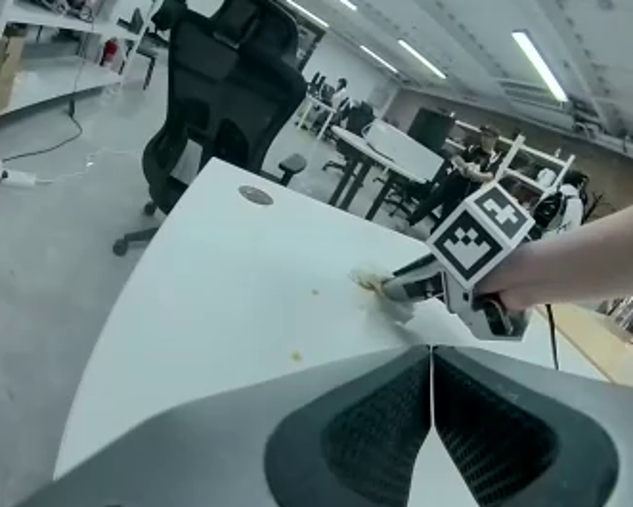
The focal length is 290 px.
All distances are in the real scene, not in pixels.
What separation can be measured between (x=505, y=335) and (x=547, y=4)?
3061mm

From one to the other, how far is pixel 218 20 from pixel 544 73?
327.1 centimetres

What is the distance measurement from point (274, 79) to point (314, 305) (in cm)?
72.7

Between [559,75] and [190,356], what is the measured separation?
14.572 feet

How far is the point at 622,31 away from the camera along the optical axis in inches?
41.20

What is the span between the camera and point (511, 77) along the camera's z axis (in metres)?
3.309

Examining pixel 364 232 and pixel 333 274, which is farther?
pixel 364 232

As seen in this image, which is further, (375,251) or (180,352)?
(375,251)

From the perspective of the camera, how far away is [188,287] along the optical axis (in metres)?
0.268

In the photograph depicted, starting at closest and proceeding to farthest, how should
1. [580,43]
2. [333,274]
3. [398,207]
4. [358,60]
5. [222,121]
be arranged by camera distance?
[333,274]
[222,121]
[580,43]
[398,207]
[358,60]

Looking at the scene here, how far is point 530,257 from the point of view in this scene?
0.220m

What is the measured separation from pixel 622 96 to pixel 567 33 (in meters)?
1.177

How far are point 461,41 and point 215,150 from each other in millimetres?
4254

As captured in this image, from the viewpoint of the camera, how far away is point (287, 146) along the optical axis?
431.9cm

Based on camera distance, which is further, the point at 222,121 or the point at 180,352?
the point at 222,121

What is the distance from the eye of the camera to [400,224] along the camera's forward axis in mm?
3518

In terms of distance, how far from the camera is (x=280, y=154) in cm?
379.2

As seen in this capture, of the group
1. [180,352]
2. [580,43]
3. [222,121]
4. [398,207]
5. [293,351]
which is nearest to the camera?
[180,352]

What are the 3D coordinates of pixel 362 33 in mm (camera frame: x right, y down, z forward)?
(596, -4223, 4667)

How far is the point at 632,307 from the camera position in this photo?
738mm

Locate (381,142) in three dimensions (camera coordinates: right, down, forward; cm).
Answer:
(50.4, -92.4, 226.5)

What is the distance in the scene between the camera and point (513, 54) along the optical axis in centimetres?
274.0

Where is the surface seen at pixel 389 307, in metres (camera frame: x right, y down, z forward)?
(0.093, 0.074, 0.382)
